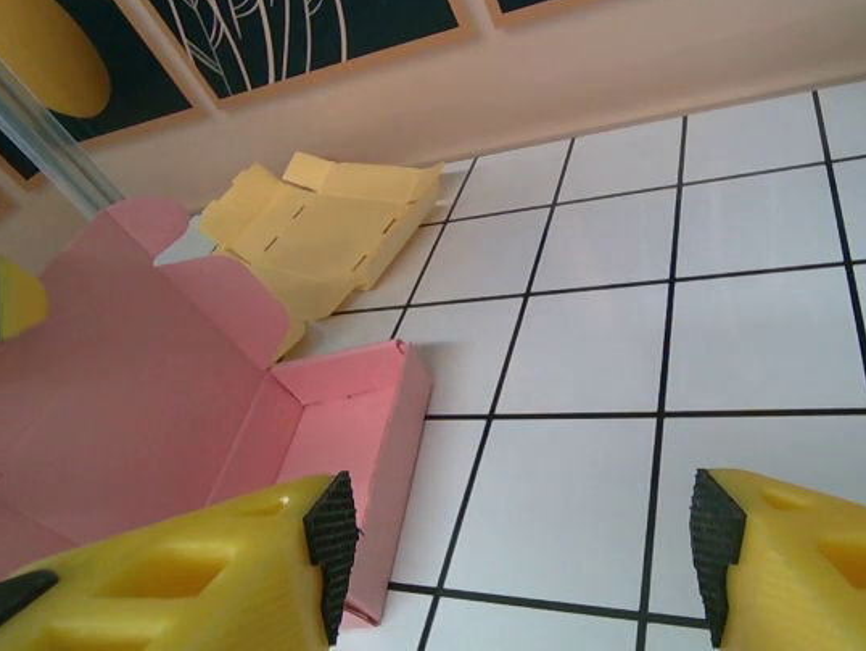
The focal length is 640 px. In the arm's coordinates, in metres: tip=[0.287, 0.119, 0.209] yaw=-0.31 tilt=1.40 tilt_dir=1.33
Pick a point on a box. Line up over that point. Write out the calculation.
Box: pixel (314, 426)
Spot straight below the gripper: below the image
Error right in the image ≈ -0.216 m
Error up in the image ≈ 0.223 m
Image right, in the arm's axes = (cos(yaw), sin(yaw)) = (cos(-0.31), sin(-0.31)) = (0.952, -0.305)
Image up, in the arm's axes = (-sin(yaw), cos(yaw)) = (0.305, 0.952)
Move = error right × image right + error up × image up = -0.216 × (0.952, -0.305) + 0.223 × (0.305, 0.952) = (-0.138, 0.278) m
Goal = tip + move = (0.287, 0.119) + (-0.138, 0.278) = (0.149, 0.397) m
Length of the move = √((-0.138)² + 0.278²) = 0.310 m
Lined up before moving (within 0.02 m)? 0.310 ≥ 0.02, so no
